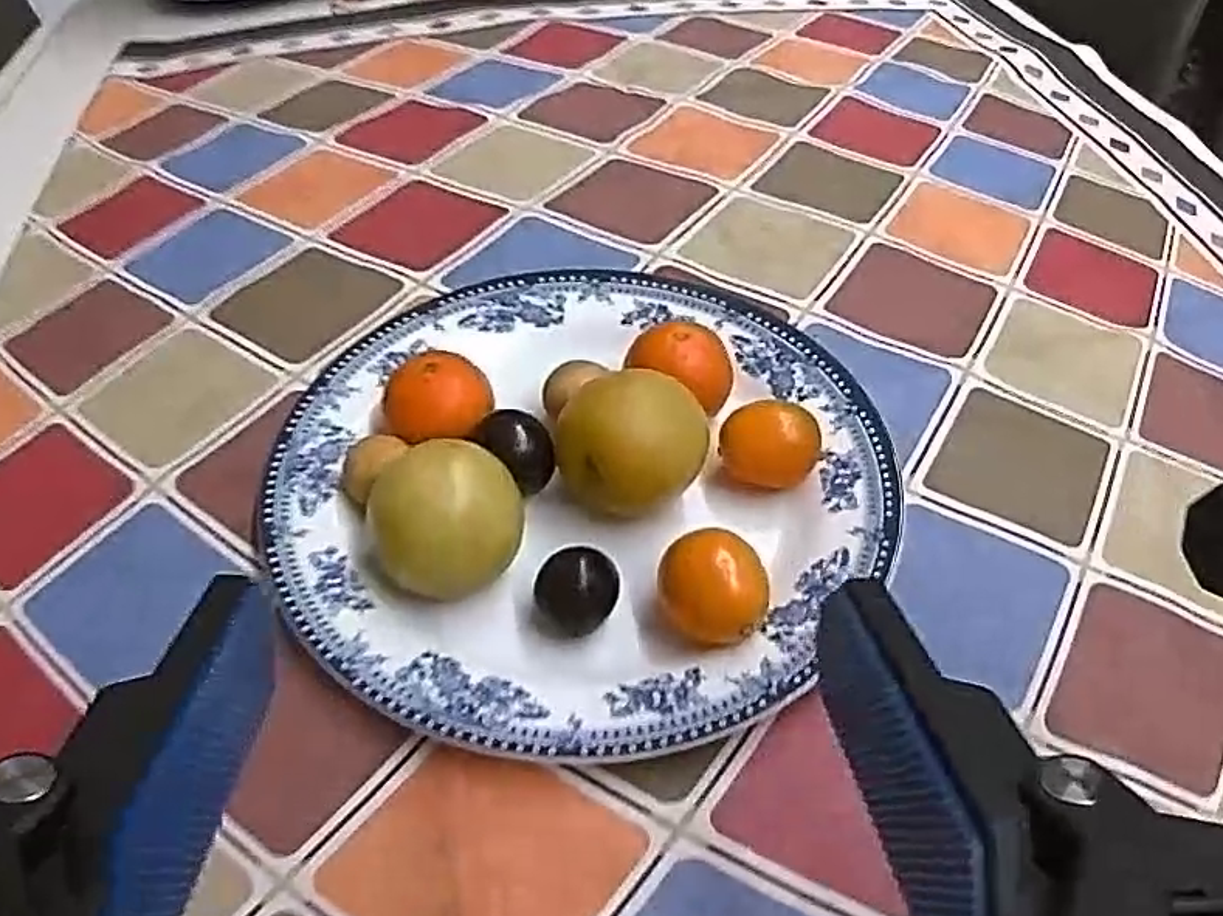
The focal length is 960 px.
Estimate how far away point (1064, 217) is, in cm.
46.1
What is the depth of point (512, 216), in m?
0.470
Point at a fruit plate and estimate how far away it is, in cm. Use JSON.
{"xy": [482, 674], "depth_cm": 26.5}
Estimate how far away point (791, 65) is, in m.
0.611
